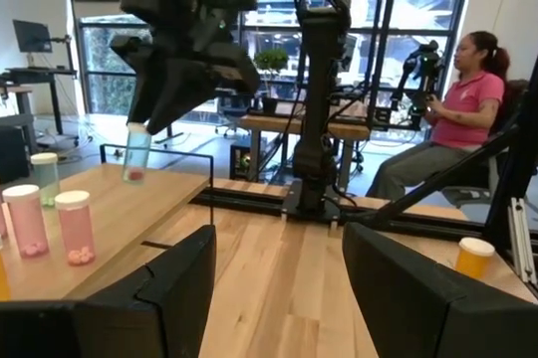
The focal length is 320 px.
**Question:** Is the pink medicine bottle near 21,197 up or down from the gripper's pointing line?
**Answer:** down

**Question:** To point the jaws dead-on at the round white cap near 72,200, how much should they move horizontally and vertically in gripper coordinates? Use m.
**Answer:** left by 0.155, down by 0.048

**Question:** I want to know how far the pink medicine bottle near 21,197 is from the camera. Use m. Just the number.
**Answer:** 0.273

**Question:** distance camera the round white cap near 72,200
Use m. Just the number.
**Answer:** 0.262

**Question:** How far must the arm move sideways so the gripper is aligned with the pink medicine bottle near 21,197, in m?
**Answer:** left by 0.206

